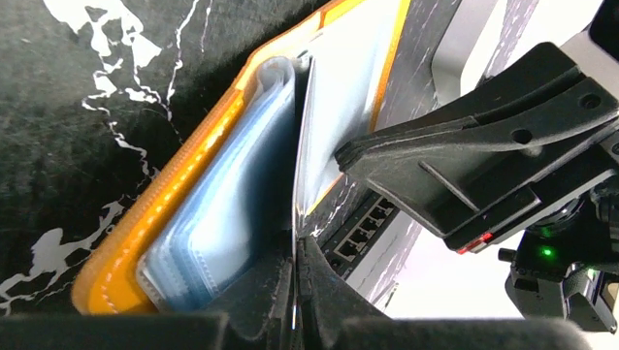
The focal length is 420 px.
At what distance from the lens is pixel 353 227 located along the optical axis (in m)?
0.28

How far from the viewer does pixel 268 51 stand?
11.1 cm

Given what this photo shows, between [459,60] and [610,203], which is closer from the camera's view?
[610,203]

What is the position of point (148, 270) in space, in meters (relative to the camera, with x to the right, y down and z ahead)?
(-0.031, 0.019, 0.080)

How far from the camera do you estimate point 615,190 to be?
241 millimetres

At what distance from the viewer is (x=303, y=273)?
0.334 ft

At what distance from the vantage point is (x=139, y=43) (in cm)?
8.1

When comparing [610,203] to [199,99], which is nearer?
[199,99]

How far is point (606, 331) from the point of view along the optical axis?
299 mm

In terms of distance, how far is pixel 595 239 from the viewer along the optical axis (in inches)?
10.78

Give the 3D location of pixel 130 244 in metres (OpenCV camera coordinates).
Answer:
(-0.034, 0.013, 0.077)

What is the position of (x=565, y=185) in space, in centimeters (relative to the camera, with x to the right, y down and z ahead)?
(12.5, 0.5, 20.6)

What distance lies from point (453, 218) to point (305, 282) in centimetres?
14.5

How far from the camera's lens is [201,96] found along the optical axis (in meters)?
0.10

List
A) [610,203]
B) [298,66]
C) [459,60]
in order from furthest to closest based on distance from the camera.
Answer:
[459,60], [610,203], [298,66]

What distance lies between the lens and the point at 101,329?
0.03 metres

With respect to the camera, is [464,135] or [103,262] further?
[464,135]

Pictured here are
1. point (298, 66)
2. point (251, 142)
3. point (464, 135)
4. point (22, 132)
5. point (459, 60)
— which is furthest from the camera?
point (459, 60)

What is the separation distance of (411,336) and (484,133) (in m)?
0.17

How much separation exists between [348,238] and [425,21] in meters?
0.14

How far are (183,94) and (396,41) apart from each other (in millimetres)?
114

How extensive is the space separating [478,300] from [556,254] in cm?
63.6
